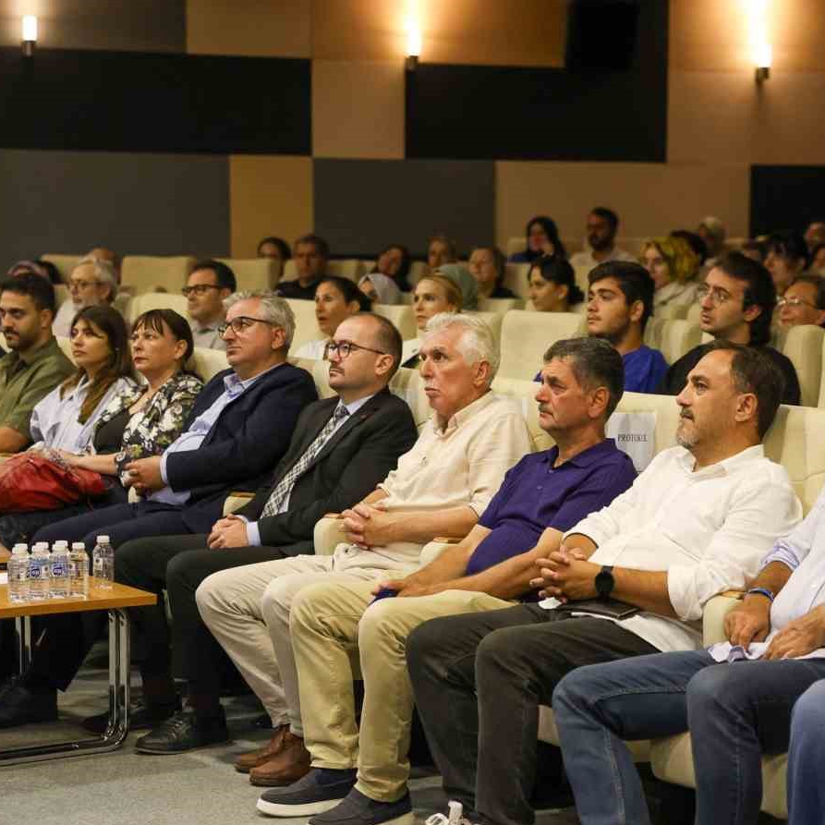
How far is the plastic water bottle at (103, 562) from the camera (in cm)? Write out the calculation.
Edges: (105, 534), (105, 583)
Real span ≈ 13.0 cm
Apparent span = 583 - 534 = 49 px
Focal length ≈ 1790 px
Depth = focal length * real span / apparent span = 1790 * 13.0 / 49 = 474.9 cm
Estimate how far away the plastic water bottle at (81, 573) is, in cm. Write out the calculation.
Edges: (80, 542), (80, 597)
Real span ≈ 14.1 cm
Apparent span = 597 - 542 = 55 px
Depth = focal length * real span / apparent span = 1790 * 14.1 / 55 = 458.9 cm
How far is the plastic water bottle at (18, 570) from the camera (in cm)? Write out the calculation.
Edges: (18, 543), (18, 603)
Real span ≈ 14.8 cm
Apparent span = 603 - 543 = 60 px
Depth = focal length * real span / apparent span = 1790 * 14.8 / 60 = 441.5 cm
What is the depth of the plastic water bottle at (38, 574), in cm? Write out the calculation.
Edges: (40, 542), (40, 600)
Real span ≈ 14.3 cm
Apparent span = 600 - 542 = 58 px
Depth = focal length * real span / apparent span = 1790 * 14.3 / 58 = 441.3 cm
